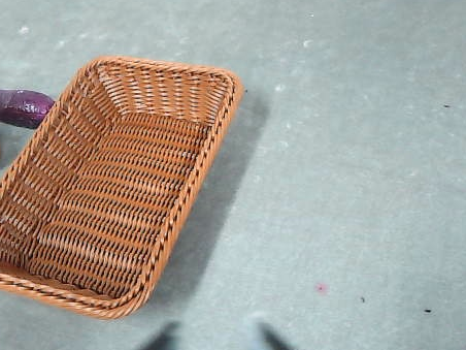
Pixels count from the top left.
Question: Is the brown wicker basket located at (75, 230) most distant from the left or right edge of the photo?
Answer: Right.

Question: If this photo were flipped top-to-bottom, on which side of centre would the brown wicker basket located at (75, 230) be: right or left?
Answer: Left.

